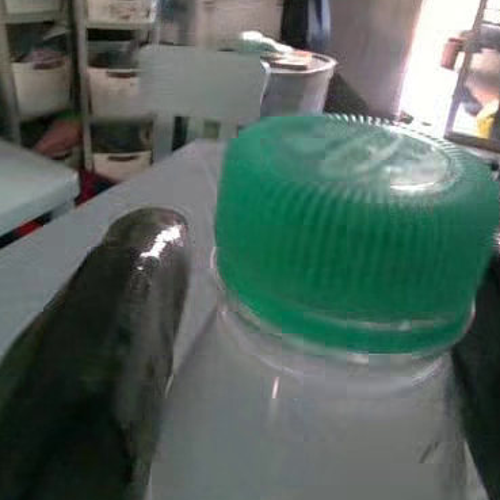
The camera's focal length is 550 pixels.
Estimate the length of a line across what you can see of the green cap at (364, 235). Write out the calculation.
Real size ≈ 3.5 cm
Opposite edges: (217, 210), (488, 256)
Apparent size = √((488 − 217)² + (256 − 210)²) = 275 px
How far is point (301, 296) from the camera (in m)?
0.06
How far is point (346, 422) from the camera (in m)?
0.07
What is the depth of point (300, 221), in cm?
6.2
